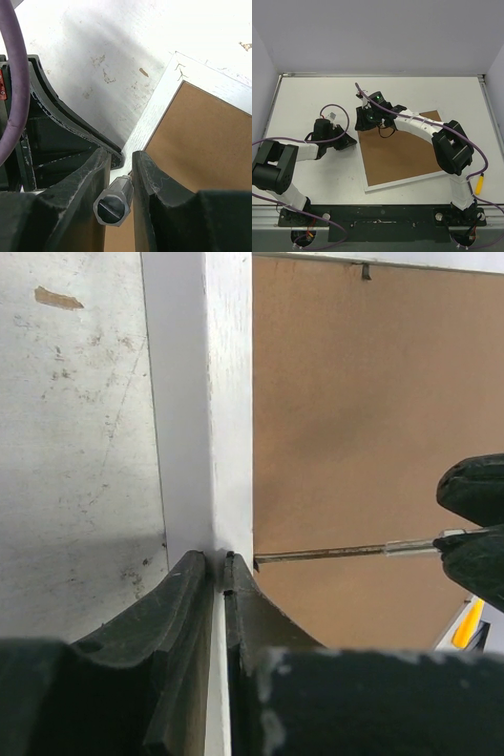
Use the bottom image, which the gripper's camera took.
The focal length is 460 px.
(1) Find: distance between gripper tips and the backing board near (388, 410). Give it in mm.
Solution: 127
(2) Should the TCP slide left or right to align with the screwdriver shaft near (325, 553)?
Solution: right
